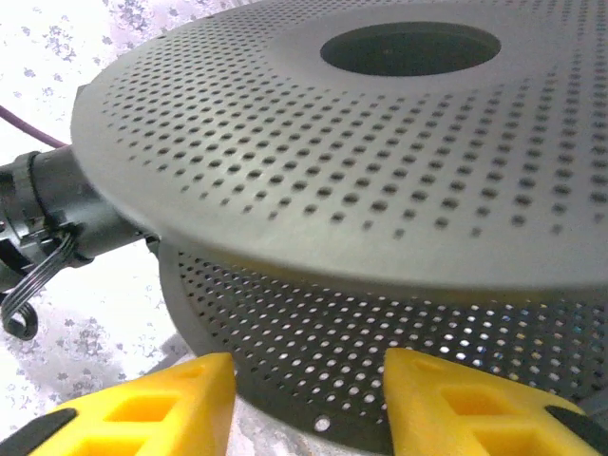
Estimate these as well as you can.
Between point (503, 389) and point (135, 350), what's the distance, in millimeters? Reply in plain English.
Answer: As the crow flies, point (503, 389) to point (135, 350) is 679 mm.
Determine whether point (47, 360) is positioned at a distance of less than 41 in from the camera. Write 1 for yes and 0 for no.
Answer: 1
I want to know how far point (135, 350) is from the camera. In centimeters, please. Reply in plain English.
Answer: The camera is separated from point (135, 350) by 63.4 cm.
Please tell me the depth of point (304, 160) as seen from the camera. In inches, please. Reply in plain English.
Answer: The distance between the lens and point (304, 160) is 2.9 in.
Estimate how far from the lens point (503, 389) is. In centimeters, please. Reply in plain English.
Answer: From the viewpoint of this photo, point (503, 389) is 6.9 cm away.
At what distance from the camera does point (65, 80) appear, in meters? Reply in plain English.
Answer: The depth of point (65, 80) is 0.533 m.
